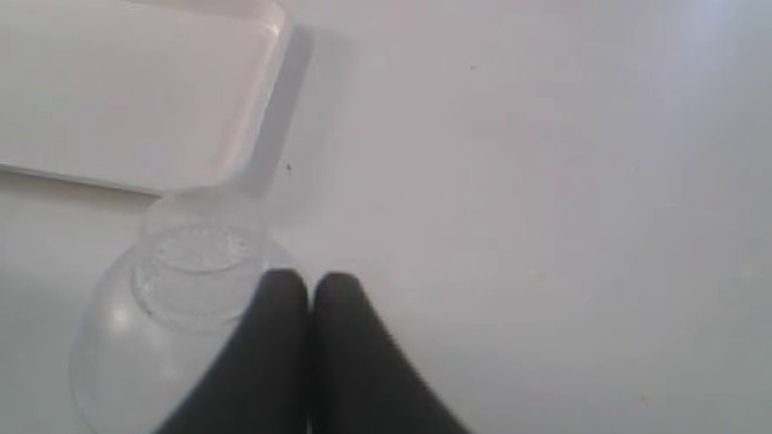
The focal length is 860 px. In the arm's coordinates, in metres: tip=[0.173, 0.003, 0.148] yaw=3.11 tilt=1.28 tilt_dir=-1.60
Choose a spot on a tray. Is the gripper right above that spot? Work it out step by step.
Tray: at (42, 72)
Where the gripper would land: below the image
Error right in the image ≈ -0.135 m
Error up in the image ≈ 0.312 m
Image right, in the arm's axes = (cos(yaw), sin(yaw)) = (cos(3.11), sin(3.11)) = (-1.000, 0.032)
Image up, in the arm's axes = (-sin(yaw), cos(yaw)) = (-0.032, -1.000)
Move = error right × image right + error up × image up = -0.135 × (-1.000, 0.032) + 0.312 × (-0.032, -1.000) = (0.125, -0.316) m
New position = tip + move = (0.173, 0.003) + (0.125, -0.316) = (0.298, -0.313) m
Distance to move = √(0.125² + (-0.316)²) = 0.340 m
Lined up (within 0.02 m)? 0.340 ≥ 0.02, so no
